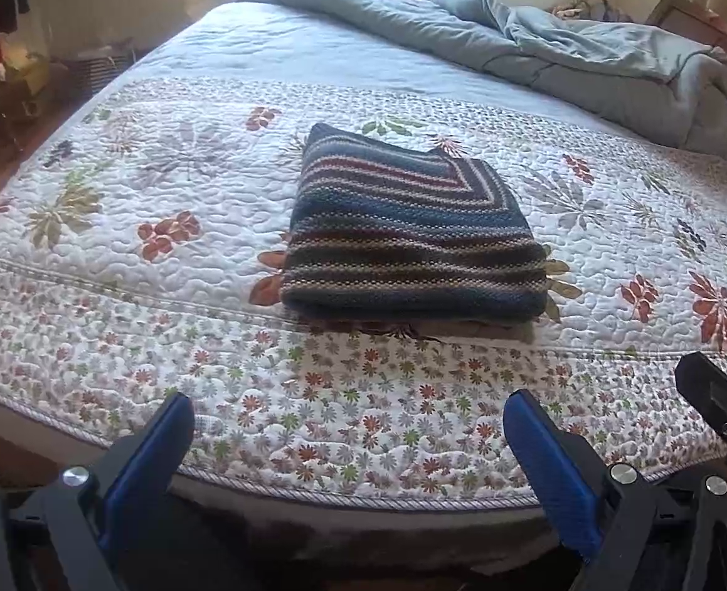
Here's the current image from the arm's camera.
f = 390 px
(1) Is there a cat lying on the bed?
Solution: No, there is not.
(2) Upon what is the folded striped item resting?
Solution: It is resting on a floral quilt spread across a bed.
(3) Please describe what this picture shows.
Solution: The picture shows a folded, striped knitted item on a bed with a floral quilt and a rumpled grey-blue cover, with black and blue gripper fingers visible in the foreground.
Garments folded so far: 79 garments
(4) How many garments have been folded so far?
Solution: A total of 79 garments have been folded so far.
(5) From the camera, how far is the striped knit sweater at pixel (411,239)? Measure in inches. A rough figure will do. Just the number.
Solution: 14
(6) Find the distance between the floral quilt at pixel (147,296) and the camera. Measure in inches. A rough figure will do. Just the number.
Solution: 14
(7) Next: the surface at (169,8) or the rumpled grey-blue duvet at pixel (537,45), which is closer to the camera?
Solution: rumpled grey-blue duvet at pixel (537,45)
